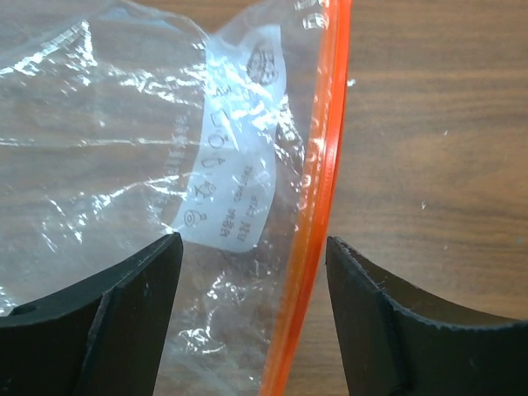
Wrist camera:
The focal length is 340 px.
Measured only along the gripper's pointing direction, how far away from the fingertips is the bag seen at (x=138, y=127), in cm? 8.4
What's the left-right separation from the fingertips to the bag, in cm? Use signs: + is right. -7.1
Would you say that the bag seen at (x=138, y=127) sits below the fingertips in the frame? no
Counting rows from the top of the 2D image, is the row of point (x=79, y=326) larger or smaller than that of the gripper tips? larger
